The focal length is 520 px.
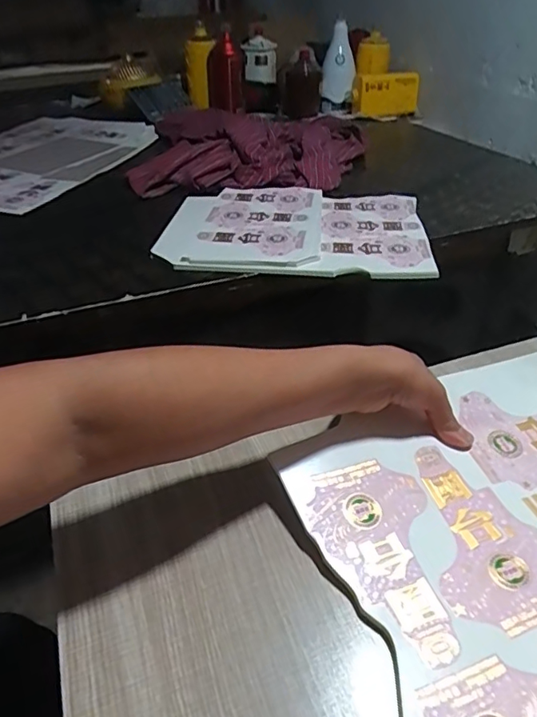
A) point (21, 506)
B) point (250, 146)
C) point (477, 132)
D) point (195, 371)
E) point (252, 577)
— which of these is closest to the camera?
point (21, 506)

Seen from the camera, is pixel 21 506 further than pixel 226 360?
No

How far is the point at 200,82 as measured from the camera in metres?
1.35

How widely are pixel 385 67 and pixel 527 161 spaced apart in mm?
537

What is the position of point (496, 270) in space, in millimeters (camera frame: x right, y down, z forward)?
(433, -166, 989)

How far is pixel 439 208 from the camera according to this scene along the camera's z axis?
807 millimetres

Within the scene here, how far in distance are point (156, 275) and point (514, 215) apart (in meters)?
0.55

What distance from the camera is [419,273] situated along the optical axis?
624 mm

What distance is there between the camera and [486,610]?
0.34m

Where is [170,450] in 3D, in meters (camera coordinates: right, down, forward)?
(-0.061, 0.058, 0.326)

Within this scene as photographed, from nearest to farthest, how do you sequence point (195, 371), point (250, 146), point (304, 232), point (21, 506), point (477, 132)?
point (21, 506)
point (195, 371)
point (304, 232)
point (250, 146)
point (477, 132)

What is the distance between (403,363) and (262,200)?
1.653 feet

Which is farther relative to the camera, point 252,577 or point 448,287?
point 448,287

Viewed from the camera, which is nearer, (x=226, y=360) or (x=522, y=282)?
(x=226, y=360)

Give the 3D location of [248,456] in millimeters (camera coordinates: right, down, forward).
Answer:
(-17, 86, 455)

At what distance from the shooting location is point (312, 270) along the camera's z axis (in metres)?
0.65

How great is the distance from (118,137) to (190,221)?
0.68 meters

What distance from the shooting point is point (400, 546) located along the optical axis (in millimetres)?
376

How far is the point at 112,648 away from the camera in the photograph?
33.3cm

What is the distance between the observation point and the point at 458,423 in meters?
0.44

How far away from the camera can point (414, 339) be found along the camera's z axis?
43.30 inches

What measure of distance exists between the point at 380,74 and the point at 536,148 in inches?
20.69

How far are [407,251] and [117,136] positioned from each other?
910 millimetres
